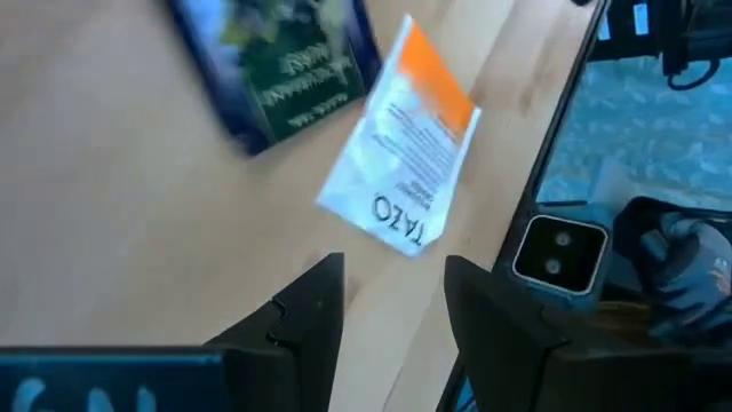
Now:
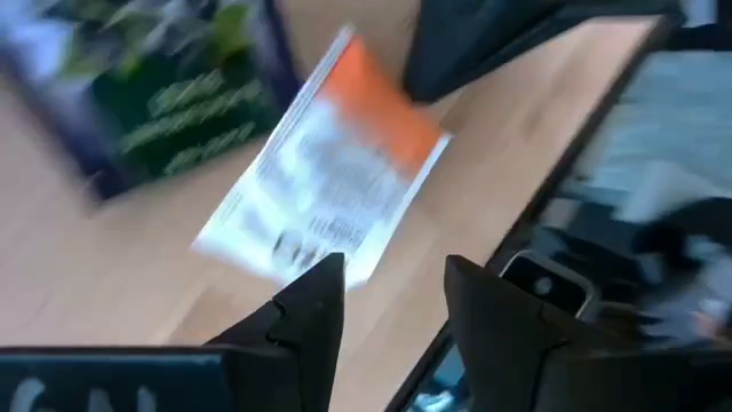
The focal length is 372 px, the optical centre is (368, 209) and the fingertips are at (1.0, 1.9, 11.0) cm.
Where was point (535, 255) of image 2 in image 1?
[550, 216]
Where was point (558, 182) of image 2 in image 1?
[545, 161]
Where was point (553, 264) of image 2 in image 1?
[568, 220]
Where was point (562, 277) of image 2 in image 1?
[580, 225]
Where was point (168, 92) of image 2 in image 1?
[293, 58]
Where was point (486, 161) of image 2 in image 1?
[501, 135]
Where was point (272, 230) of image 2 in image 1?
[371, 190]
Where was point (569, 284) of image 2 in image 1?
[587, 230]
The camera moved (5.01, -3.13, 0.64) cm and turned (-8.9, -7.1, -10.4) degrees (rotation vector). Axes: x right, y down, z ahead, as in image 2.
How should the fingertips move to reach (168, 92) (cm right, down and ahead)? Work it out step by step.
Match in image 1: (293, 58)
Lens distortion: small
With the camera's turn undone = (293, 58) rotated by (8.9, 7.1, 10.4) degrees = (371, -20)
Disparity in x = 371 - 168 = 203 px
Pixels from centre = 371 - 368 = 3 px
Depth = (focal length * move right - pixels from centre * move ahead) / disparity = (372 * 5.01 - 3 * 0.64) / 203 = (1863.72 - 1.92) / 203 = 1861.8 / 203 = 9.2 cm
Right of the camera = (x - centre x) * depth / focal length = (168 - 368) * 9.2 / 372 = -4.9 cm
Down from the camera = (y - centre y) * depth / focal length = (92 - 209) * 9.2 / 372 = -2.9 cm
Offset = (right, down, depth) - fingertips = (-4.9, -2.9, 9.2) - (1.0, 1.9, 11.0) = (-5.9, -4.8, -1.8) cm
Between the fingers? no
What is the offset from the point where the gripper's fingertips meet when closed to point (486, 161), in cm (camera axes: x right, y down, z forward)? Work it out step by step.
Match in image 1: (501, 135)
Lens distortion: small
With the camera's turn undone = (501, 135) rotated by (8.9, 7.1, 10.4) degrees = (580, 99)
Disparity in x = 580 - 486 = 94 px
Pixels from centre = 580 - 368 = 212 px
Depth = (focal length * move right - pixels from centre * move ahead) / disparity = (372 * 5.01 - 212 * 0.64) / 94 = (1863.72 - 135.68) / 94 = 1728.04 / 94 = 18.4 cm
Right of the camera = (x - centre x) * depth / focal length = (486 - 368) * 18.4 / 372 = 5.8 cm
Down from the camera = (y - centre y) * depth / focal length = (161 - 209) * 18.4 / 372 = -2.4 cm
Offset = (right, down, depth) - fingertips = (5.8, -2.4, 18.4) - (1.0, 1.9, 11.0) = (4.8, -4.3, 7.4) cm
Between the fingers? no
